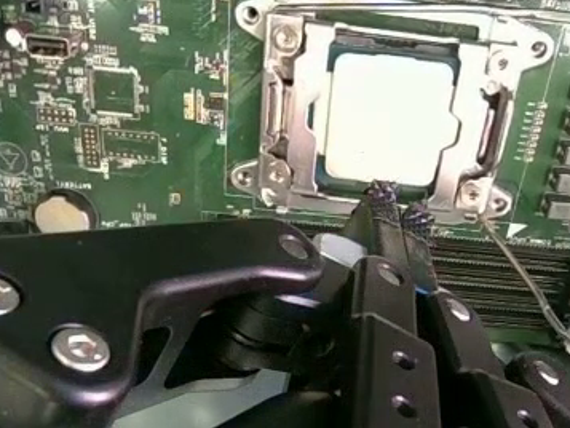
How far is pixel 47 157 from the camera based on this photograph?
0.779ft

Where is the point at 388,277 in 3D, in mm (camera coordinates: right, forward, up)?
(20, 119, -12)

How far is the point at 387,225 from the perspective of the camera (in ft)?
0.484

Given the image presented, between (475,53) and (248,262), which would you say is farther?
(475,53)

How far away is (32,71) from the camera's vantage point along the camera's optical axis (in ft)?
0.736

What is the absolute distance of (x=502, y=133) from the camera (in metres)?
0.211

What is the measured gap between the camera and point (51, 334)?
0.072 m

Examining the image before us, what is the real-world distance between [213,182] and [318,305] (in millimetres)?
132

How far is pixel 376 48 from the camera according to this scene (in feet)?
0.674

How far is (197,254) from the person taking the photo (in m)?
0.098

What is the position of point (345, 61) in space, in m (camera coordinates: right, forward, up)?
(0.020, 0.205, 0.048)

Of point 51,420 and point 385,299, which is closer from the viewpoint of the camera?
point 51,420

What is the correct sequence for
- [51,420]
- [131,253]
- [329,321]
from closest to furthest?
1. [51,420]
2. [131,253]
3. [329,321]

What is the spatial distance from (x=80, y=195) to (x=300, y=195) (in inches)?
3.22

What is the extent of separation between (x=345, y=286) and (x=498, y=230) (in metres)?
0.135

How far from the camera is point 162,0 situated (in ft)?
0.690

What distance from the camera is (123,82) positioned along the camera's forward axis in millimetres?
223

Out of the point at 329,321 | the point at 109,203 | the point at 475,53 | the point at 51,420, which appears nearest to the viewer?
the point at 51,420

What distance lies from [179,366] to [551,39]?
0.165 m

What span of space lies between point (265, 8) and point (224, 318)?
12.9 centimetres

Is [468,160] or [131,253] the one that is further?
[468,160]

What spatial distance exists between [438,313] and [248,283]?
39 millimetres

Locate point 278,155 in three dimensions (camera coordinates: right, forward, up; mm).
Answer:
(-2, 224, 20)
